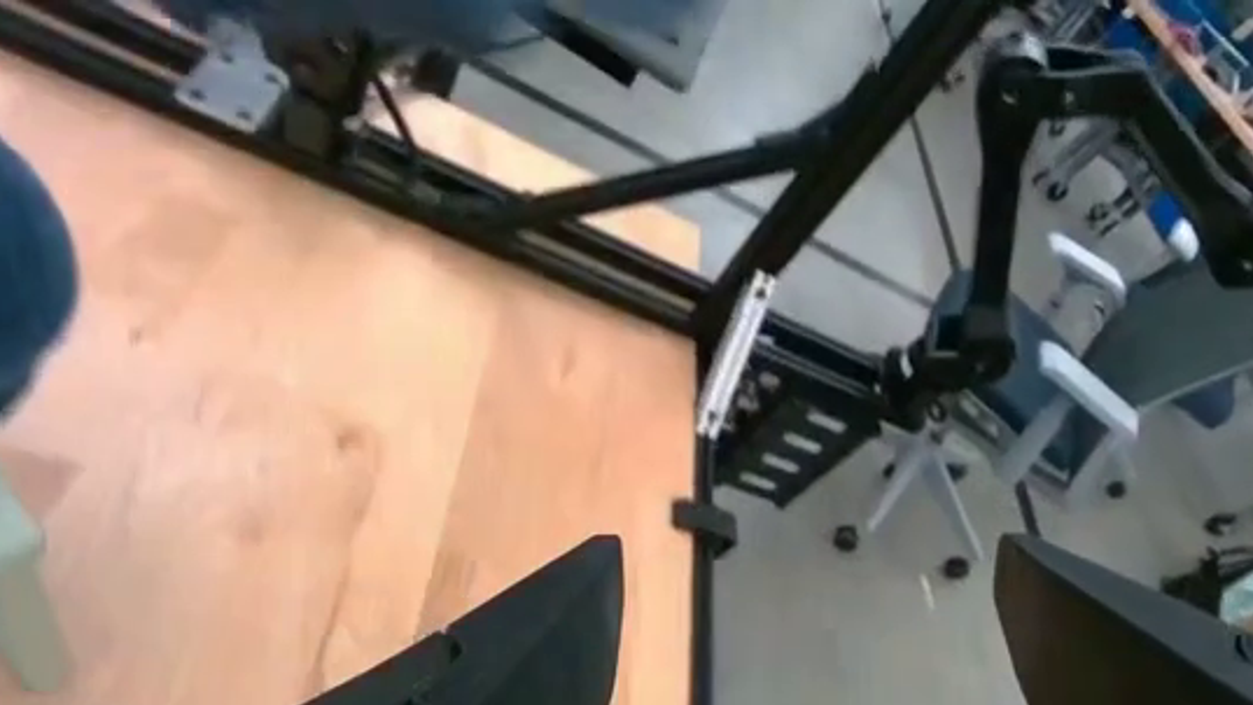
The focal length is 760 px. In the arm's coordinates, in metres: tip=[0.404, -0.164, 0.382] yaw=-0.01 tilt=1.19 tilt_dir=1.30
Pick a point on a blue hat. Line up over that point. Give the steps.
Blue hat: pixel (26, 241)
Spot straight below the gripper: below the picture
Error right in the picture ≈ -0.199 m
Error up in the picture ≈ 0.184 m
Picture right, in the arm's axes = (cos(yaw), sin(yaw)) = (cos(-0.01), sin(-0.01)) = (1.000, -0.010)
Picture up, in the arm's axes = (-sin(yaw), cos(yaw)) = (0.010, 1.000)
Move = error right × picture right + error up × picture up = -0.199 × (1.000, -0.010) + 0.184 × (0.010, 1.000) = (-0.197, 0.186) m
New position = tip + move = (0.404, -0.164) + (-0.197, 0.186) = (0.207, 0.022) m
Length of the move = √((-0.197)² + 0.186²) = 0.271 m
Lined up already (within 0.02 m)? 0.271 ≥ 0.02, so no
